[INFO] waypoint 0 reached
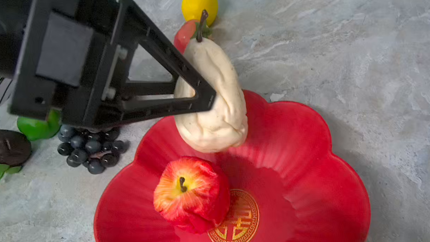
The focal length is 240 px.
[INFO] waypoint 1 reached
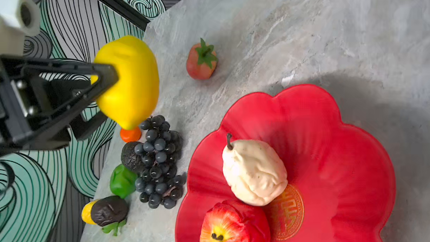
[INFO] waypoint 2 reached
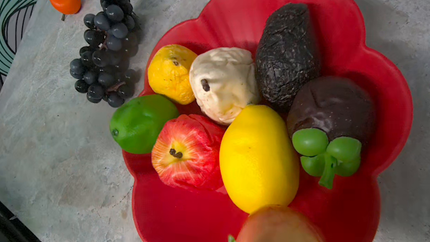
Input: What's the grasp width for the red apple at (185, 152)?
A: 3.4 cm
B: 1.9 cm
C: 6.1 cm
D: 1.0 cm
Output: C
